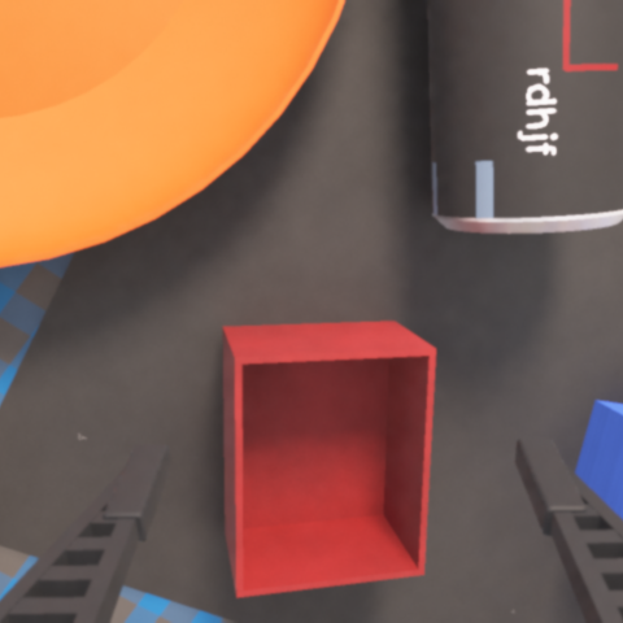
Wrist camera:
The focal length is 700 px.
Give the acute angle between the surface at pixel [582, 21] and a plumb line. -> About 85°.
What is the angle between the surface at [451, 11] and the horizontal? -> About 74°.
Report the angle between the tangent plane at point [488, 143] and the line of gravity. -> About 40°.
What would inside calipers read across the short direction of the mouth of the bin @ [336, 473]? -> About 0.062 metres.
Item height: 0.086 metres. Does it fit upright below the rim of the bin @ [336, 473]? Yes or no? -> No.
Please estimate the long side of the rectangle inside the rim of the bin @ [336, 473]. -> About 0.079 metres.
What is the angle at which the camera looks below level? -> About 73°.
